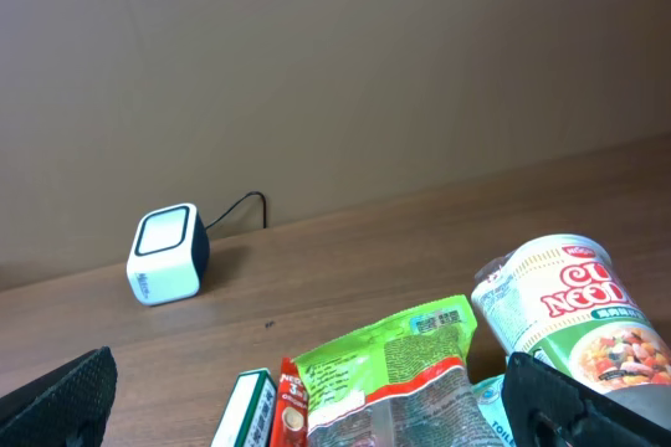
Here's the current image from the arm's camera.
(1) Looking at the wrist feed, should the fingers be moved up or down to point at the red wrapper?
Solution: Down
(2) Along the direction of approach, how far does the packet at (383, 376) lie ahead of the tips? Round it. Spell it out.
Solution: Five inches
(3) Tool tip moves 7 inches along its heading. Still short of the red wrapper afterwards?
Solution: No
(4) In gripper terms, how much left/right and up/down until the tool tip points at the packet at (383, 376)? Round it. Spell it out.
Solution: Right by two inches and down by five inches
(5) Left of the end effector or right of it, where's the red wrapper?
Solution: Left
